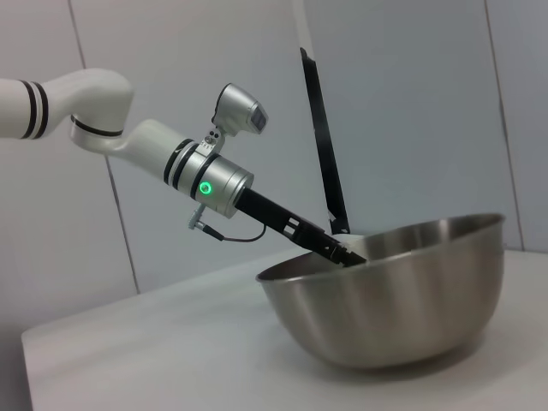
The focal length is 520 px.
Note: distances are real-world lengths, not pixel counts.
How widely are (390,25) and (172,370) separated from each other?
603mm

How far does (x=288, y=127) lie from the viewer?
3.568ft

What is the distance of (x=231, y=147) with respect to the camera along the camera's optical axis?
1013 millimetres

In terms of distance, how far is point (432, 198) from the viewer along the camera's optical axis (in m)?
0.828

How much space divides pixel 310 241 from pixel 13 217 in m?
0.526

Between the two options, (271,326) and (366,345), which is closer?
(366,345)

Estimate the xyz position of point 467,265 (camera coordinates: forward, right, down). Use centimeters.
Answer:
(37.5, 13.5, 4.3)

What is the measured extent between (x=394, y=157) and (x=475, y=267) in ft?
1.745

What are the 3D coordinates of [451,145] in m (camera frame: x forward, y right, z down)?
(0.764, 0.252, -0.090)

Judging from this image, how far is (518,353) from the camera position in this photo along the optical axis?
0.414 metres

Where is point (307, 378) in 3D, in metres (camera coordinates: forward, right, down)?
(0.441, 0.024, 0.145)

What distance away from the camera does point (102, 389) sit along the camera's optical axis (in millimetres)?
503

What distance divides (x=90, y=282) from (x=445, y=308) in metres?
0.649

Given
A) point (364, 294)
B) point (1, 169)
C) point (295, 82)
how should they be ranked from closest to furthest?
1. point (364, 294)
2. point (1, 169)
3. point (295, 82)

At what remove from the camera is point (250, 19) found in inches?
40.82

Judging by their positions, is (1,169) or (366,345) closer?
(366,345)

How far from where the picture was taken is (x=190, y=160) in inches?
20.65

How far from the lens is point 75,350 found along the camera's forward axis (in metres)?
0.642

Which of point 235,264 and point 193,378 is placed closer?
point 193,378

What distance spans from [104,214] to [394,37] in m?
0.550

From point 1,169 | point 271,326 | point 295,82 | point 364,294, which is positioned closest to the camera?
point 364,294

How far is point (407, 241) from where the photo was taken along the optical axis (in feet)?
1.759

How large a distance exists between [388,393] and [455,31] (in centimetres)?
51.3
